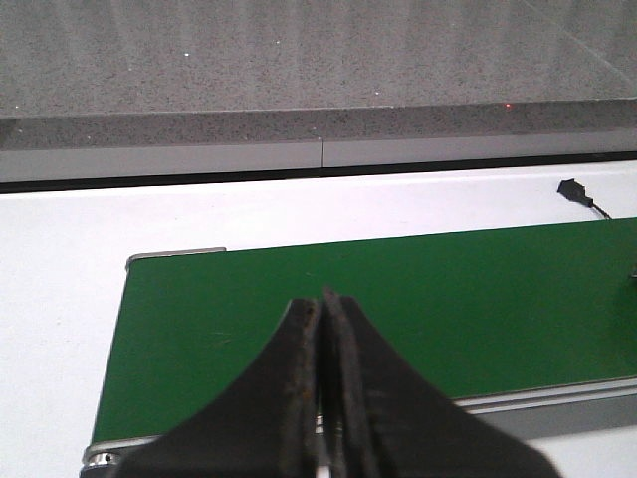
what depth is pixel (111, 402) at
Options: 17 cm | 55 cm | 9 cm | 31 cm
Answer: 31 cm
Depth to pixel (110, 70), please.
Options: 60 cm | 112 cm
Answer: 60 cm
If you stretched a string from pixel (509, 175) straight to pixel (269, 180), how long would it be?
Options: 14 cm | 30 cm | 6 cm
Answer: 30 cm
What is the depth value of pixel (612, 427)?
Options: 22 cm | 36 cm
Answer: 36 cm
Of pixel (269, 180) and pixel (506, 235), which lies nearer to the camera?
Options: pixel (269, 180) | pixel (506, 235)
Answer: pixel (506, 235)
